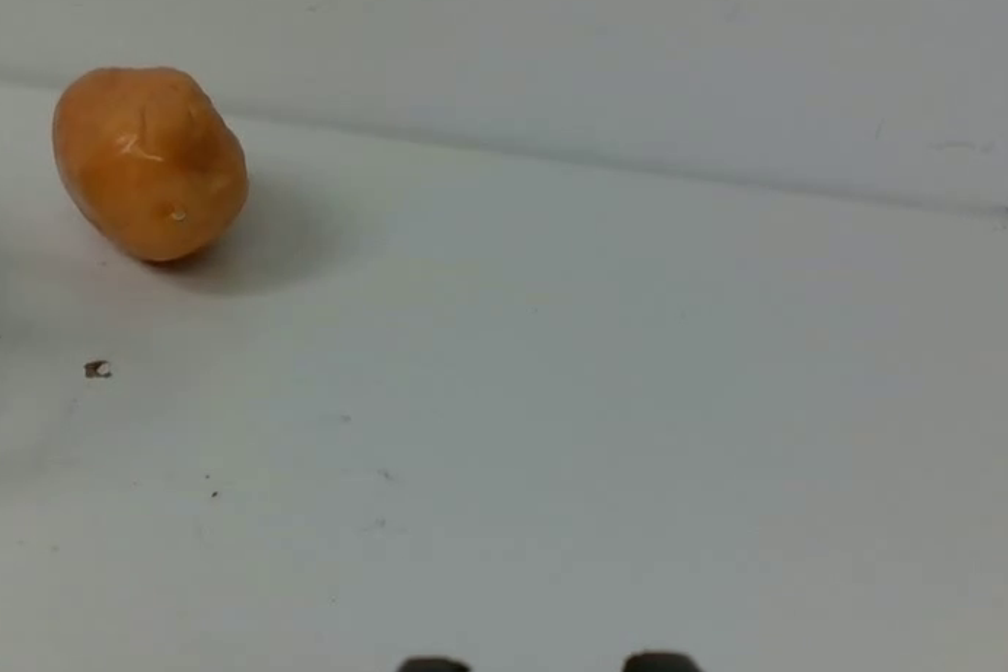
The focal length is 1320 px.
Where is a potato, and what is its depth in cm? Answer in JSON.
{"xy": [146, 147], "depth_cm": 43.9}
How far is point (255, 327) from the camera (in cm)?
45.4
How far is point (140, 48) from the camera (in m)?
0.592
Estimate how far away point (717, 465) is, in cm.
41.6
